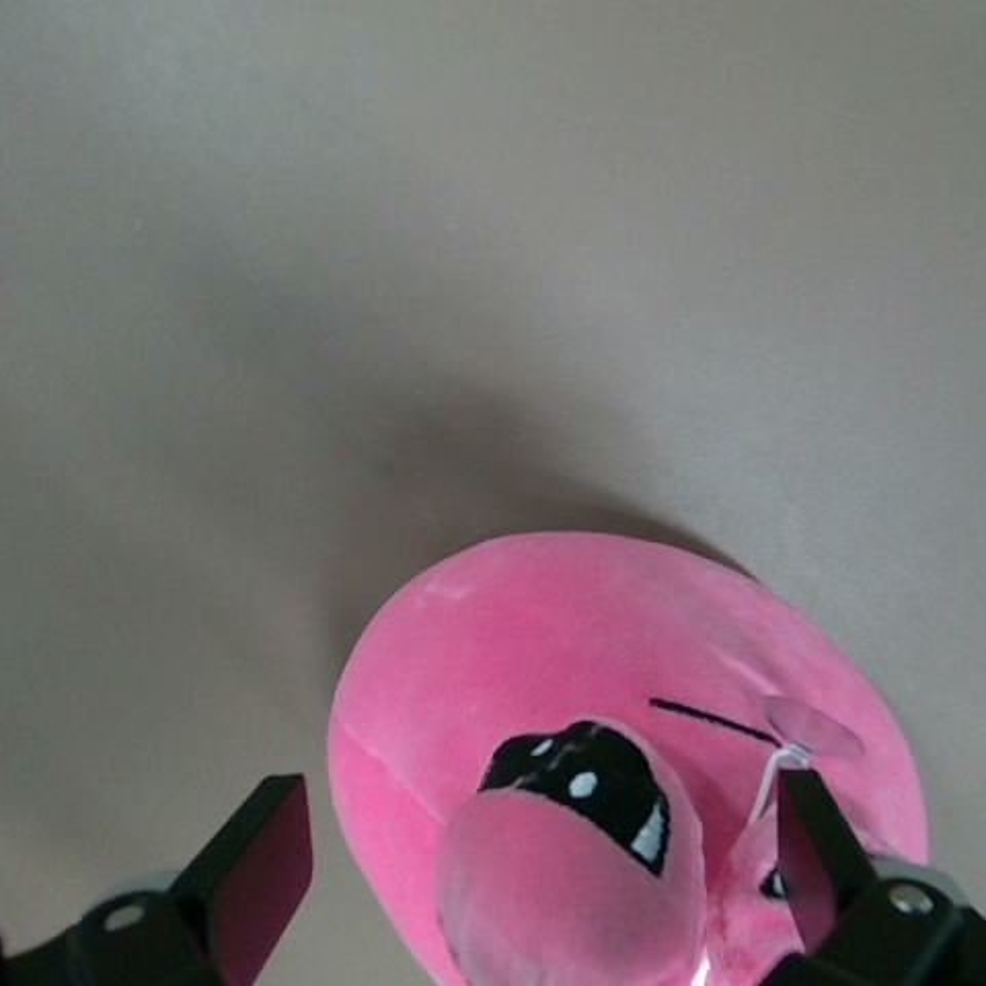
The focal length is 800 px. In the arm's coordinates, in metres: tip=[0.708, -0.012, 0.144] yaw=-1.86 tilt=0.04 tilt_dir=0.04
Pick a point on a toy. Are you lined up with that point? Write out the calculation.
Toy: at (572, 709)
Spot straight below the gripper: (544, 782)
Gap right in the image ≈ 0.005 m
Gap up in the image ≈ 0.000 m
Image right, in the arm's axes = (cos(yaw), sin(yaw)) = (cos(-1.86), sin(-1.86)) = (-0.285, -0.958)
Image up, in the arm's axes = (-sin(yaw), cos(yaw)) = (0.958, -0.285)
Move = gap right × image right + gap up × image up = 0.005 × (-0.285, -0.958) + 0.000 × (0.958, -0.285) = (-0.001, -0.005) m
Goal = tip + move = (0.708, -0.012) + (-0.001, -0.005) = (0.707, -0.017) m
Length of the move = √((-0.001)² + (-0.005)²) = 0.005 m
Lined up (within 0.02 m)? 0.005 < 0.02, so yes
